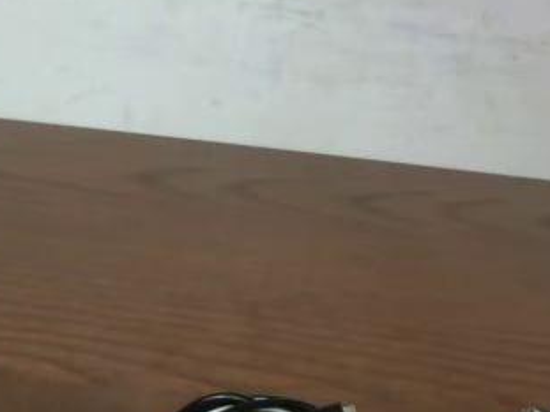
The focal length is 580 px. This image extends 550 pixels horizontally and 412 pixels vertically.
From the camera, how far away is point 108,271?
0.39 metres

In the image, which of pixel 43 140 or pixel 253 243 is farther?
pixel 43 140

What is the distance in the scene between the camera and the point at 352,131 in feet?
2.00

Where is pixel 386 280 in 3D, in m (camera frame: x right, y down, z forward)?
(0.083, 0.056, 0.438)

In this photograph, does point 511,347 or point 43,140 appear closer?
point 511,347

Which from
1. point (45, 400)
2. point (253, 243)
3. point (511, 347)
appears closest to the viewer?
point (45, 400)

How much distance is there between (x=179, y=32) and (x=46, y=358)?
0.34 m

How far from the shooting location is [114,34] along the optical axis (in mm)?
532

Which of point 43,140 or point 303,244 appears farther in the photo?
point 43,140

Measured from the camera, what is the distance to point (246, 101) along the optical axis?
579 millimetres

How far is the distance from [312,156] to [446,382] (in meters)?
0.31

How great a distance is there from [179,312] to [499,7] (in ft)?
1.40

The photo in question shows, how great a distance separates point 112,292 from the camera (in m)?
0.37

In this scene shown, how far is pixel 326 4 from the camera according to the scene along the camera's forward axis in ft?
1.79

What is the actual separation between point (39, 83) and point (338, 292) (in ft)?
1.15

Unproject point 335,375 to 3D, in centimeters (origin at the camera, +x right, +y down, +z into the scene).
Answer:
(3.5, 10.1, 34.0)

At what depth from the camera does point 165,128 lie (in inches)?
22.90

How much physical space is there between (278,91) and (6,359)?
37.3cm

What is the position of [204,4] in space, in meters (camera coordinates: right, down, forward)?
(-0.066, -0.183, 0.530)

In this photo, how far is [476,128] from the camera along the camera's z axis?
62.7 cm

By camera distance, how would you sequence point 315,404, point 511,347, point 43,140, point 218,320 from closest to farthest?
point 315,404
point 218,320
point 511,347
point 43,140

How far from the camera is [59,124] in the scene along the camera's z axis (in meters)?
0.57

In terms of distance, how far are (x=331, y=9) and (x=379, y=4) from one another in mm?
45
